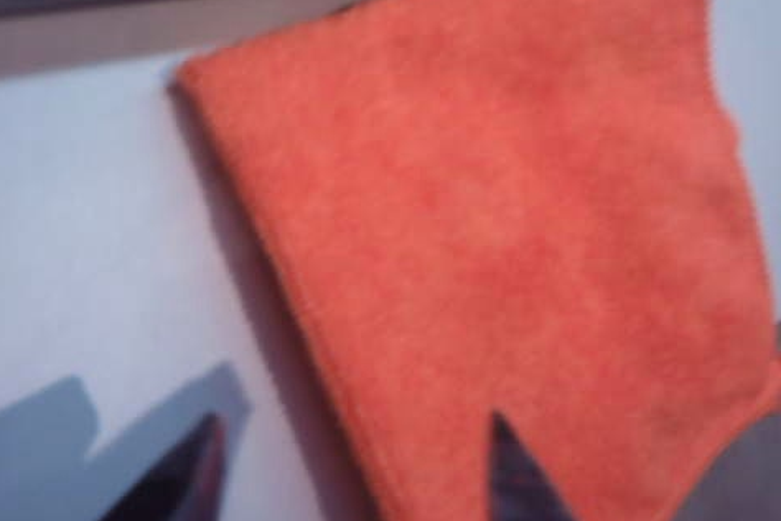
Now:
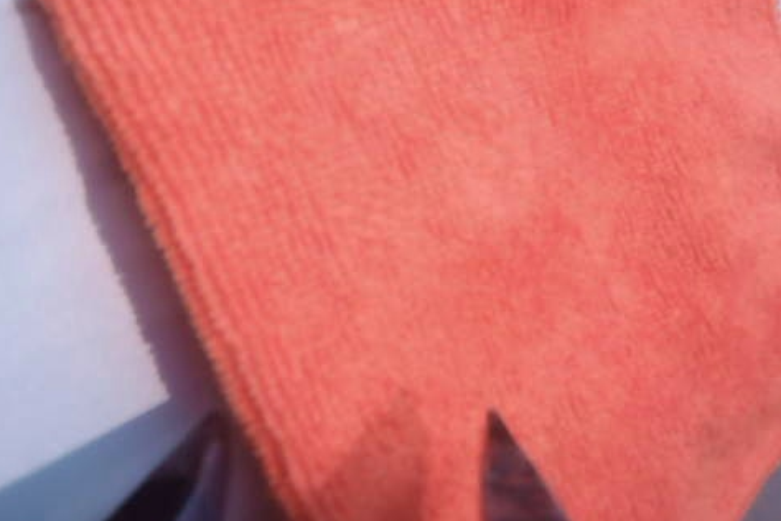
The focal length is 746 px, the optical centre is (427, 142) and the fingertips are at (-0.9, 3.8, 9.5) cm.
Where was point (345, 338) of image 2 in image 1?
[389, 323]
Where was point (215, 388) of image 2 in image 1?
[302, 350]
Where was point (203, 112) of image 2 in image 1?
[294, 164]
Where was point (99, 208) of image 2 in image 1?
[219, 227]
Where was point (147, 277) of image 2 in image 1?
[253, 275]
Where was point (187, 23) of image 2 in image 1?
[283, 103]
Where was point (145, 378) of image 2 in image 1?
[246, 343]
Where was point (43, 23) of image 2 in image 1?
[187, 103]
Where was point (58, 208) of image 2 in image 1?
[188, 225]
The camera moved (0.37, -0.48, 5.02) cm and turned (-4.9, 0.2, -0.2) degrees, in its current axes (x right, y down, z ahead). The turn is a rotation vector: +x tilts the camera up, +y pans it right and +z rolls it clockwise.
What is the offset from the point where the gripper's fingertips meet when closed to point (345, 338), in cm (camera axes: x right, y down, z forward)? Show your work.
Match in image 1: (389, 323)
Lens distortion: small
Corrected for the turn = (389, 323) rotated by (4.9, -0.2, 0.2) degrees = (387, 257)
Parallax in y = 257 - 338 = -81 px
Pixels from centre = 257 - 142 = 115 px
Depth = (focal length * move down - pixels from centre * move ahead) / parallax = (746 * (-0.48) - 115 * 5.02) / (-81) = (-358.08 - 577.3) / (-81) = -935.38 / (-81) = 11.5 cm
Right of the camera = (x - centre x) * depth / focal length = (345 - 427) * 11.5 / 746 = -1.3 cm
Down from the camera = (y - centre y) * depth / focal length = (338 - 142) * 11.5 / 746 = 3.0 cm
From the fingertips = (right, down, depth) - fingertips = (-1.3, 3.0, 11.5) - (-0.9, 3.8, 9.5) = (-0.4, -0.8, 2.0) cm
Would the fingertips close on that exact spot? no
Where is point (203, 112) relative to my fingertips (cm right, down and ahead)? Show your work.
Match in image 1: (294, 164)
Lens distortion: small
Corrected for the turn = (294, 164) rotated by (4.9, -0.2, 0.2) degrees = (291, 100)
Parallax in x = 291 - 203 = 88 px
Pixels from centre = 291 - 427 = -136 px
Depth = (focal length * move right - pixels from centre * move ahead) / parallax = (746 * 0.37 - (-136) * 5.02) / 88 = (276.02 - (-682.72)) / 88 = 958.74 / 88 = 10.9 cm
Right of the camera = (x - centre x) * depth / focal length = (203 - 427) * 10.9 / 746 = -3.3 cm
Down from the camera = (y - centre y) * depth / focal length = (112 - 142) * 10.9 / 746 = -0.4 cm
From the fingertips = (right, down, depth) - fingertips = (-3.3, -0.4, 10.9) - (-0.9, 3.8, 9.5) = (-2.4, -4.2, 1.4) cm
Would the fingertips close on that exact spot? no
